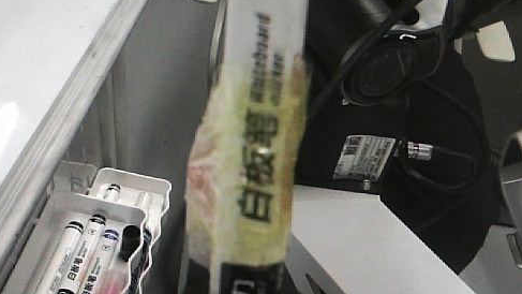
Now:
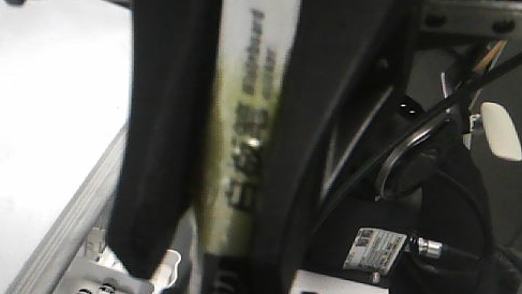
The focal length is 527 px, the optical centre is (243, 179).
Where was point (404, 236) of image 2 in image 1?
[393, 140]
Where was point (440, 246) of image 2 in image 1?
[430, 148]
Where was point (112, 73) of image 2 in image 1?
out of view
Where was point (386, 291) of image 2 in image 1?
[378, 197]
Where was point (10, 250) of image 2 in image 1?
out of view
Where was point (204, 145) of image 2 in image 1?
moved
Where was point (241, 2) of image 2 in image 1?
moved
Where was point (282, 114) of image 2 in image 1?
moved
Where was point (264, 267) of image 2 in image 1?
moved
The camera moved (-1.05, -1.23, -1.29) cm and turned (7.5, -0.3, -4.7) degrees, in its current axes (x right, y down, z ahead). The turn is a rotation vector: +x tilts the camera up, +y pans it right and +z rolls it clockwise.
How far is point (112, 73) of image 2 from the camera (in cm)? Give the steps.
Match in image 1: out of view, so can't triangulate
Depth: about 41.3 cm
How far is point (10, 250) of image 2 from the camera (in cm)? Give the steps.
Match in image 1: out of view, so can't triangulate
Depth: about 27.1 cm
